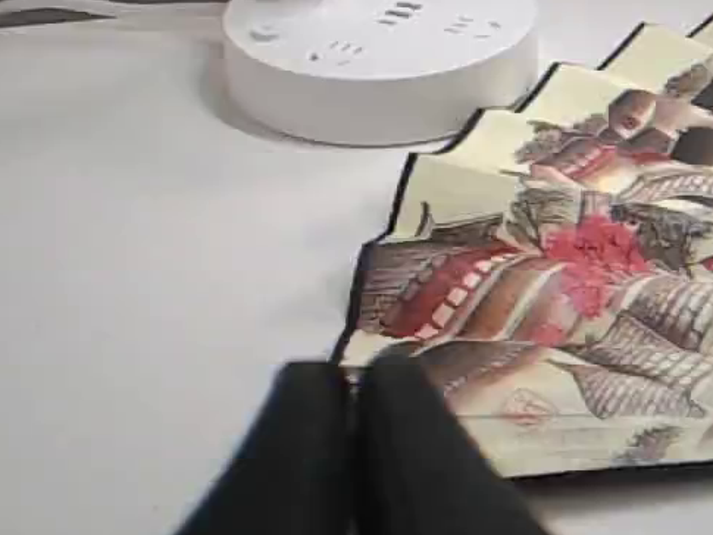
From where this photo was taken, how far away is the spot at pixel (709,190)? About 20 inches.
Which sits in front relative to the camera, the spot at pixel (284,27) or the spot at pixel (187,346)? The spot at pixel (187,346).
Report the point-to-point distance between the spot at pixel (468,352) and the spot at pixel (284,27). About 9 inches.
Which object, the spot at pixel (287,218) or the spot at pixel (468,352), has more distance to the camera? The spot at pixel (287,218).
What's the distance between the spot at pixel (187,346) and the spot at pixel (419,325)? About 3 inches.
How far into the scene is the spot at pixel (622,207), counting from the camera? About 19 inches.
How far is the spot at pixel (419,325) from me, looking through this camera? About 18 inches.
